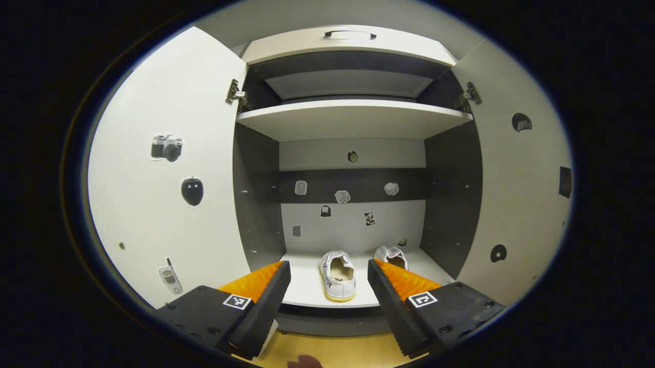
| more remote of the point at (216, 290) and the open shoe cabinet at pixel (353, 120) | open shoe cabinet at pixel (353, 120) |
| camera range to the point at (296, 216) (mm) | 519 |
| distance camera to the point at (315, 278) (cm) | 37.2 |
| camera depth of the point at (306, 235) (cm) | 52.2 |
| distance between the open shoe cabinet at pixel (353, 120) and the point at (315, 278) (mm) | 462 |
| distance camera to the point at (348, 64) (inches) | 12.1 |
